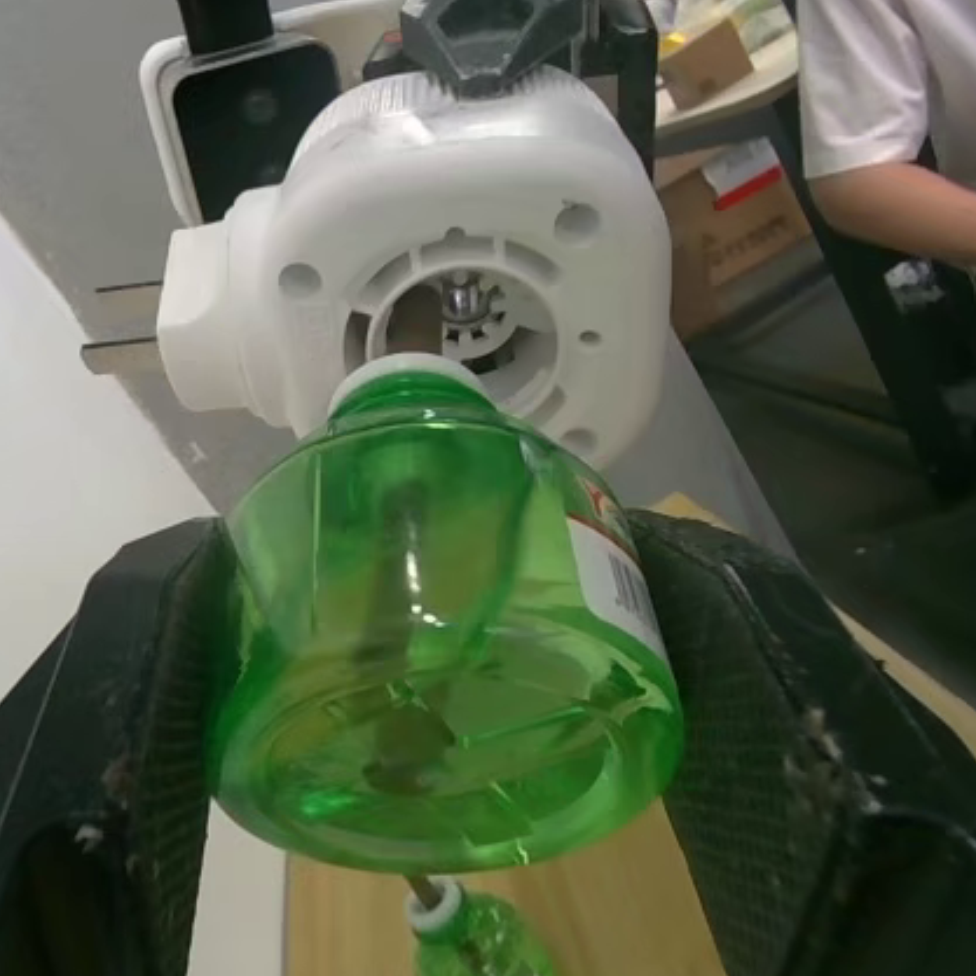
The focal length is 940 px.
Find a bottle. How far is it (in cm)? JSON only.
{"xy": [452, 705], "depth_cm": 7.7}
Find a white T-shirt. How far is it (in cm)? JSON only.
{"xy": [946, 22], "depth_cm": 83.1}
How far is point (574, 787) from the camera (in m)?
0.085
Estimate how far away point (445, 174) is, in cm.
10.9
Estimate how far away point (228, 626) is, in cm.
8.4
